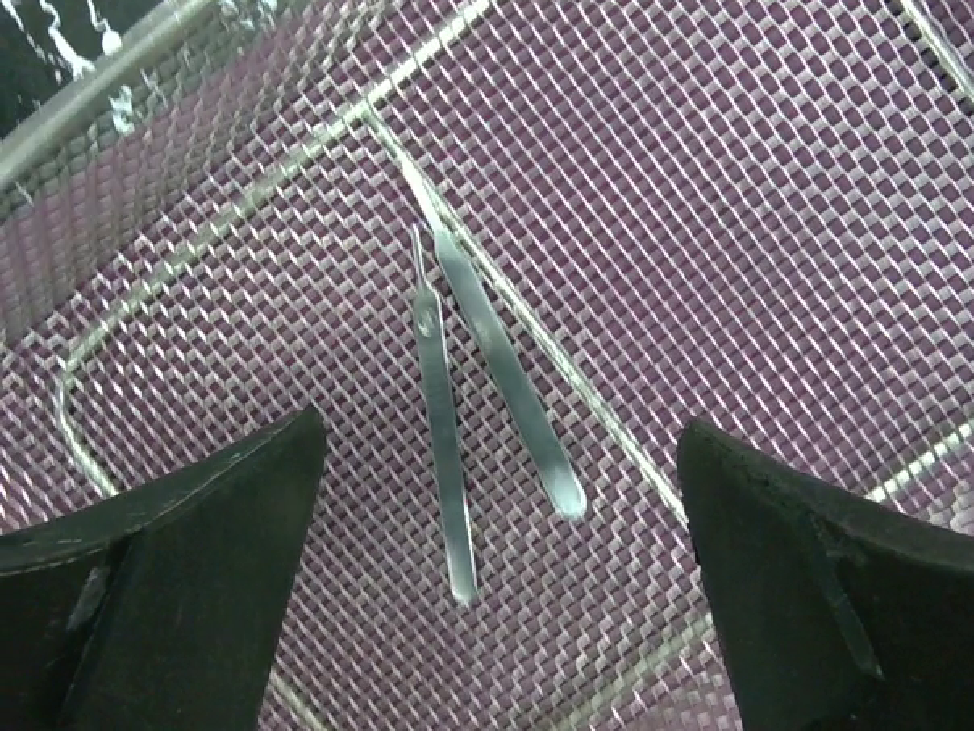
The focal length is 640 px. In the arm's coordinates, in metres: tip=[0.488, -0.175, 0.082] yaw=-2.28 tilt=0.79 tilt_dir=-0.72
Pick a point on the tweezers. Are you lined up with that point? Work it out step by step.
Tweezers: pixel (545, 449)
Where the gripper would land if lowered vertically: (498, 390)
Offset right in the picture ~ 0.016 m
Offset up in the picture ~ -0.020 m
Picture right, in the arm's axes = (cos(yaw), sin(yaw)) = (cos(-2.28), sin(-2.28)) = (-0.651, -0.759)
Picture up, in the arm's axes = (-sin(yaw), cos(yaw)) = (0.759, -0.651)
Move = offset right * picture right + offset up * picture up = 0.016 * (-0.651, -0.759) + (-0.020) * (0.759, -0.651) = (-0.026, 0.001) m
Goal = tip + move = (0.488, -0.175) + (-0.026, 0.001) = (0.462, -0.174) m
Length of the move = sqrt((-0.026)**2 + 0.001**2) = 0.026 m
Lined up (within 0.02 m)? 0.026 >= 0.02, so no
